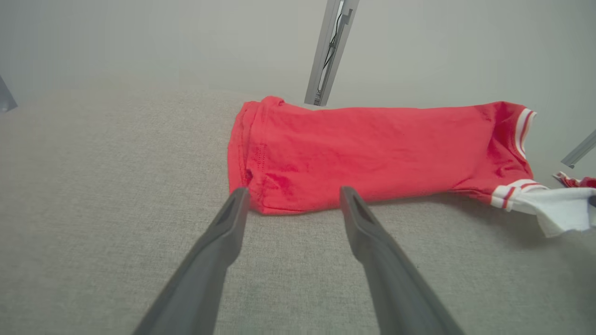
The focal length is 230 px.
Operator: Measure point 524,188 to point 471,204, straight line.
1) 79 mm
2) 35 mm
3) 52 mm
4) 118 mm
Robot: 3
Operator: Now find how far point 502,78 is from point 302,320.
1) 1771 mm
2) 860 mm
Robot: 2
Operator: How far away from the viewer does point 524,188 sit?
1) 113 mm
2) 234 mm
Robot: 2
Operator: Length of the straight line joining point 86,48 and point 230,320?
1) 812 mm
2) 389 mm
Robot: 1
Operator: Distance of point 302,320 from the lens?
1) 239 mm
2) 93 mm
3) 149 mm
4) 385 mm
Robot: 3
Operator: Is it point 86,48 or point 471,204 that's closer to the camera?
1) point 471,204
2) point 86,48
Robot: 1
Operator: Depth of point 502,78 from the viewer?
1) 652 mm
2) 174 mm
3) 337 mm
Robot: 1
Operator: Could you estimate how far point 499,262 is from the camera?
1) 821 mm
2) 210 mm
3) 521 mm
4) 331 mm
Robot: 2
